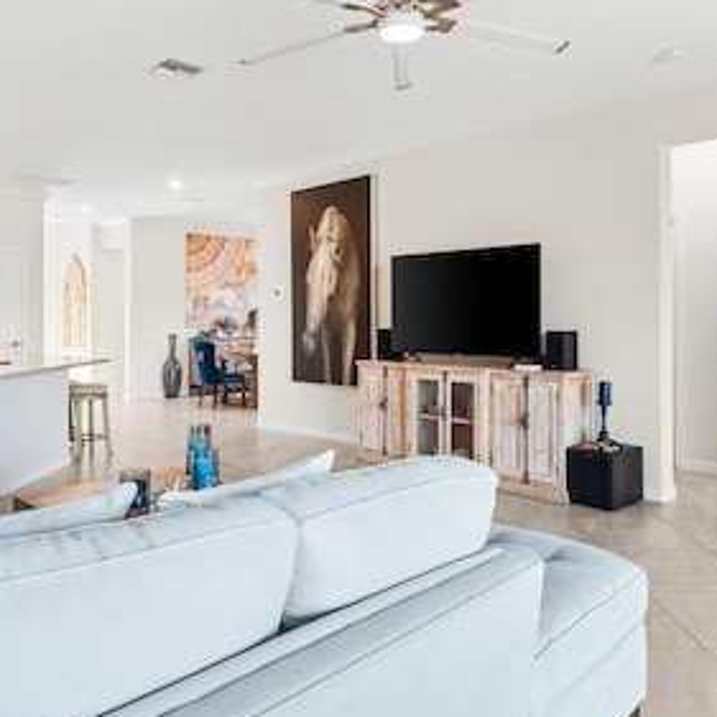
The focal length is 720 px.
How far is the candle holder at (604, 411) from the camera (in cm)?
464.3
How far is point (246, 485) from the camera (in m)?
1.549
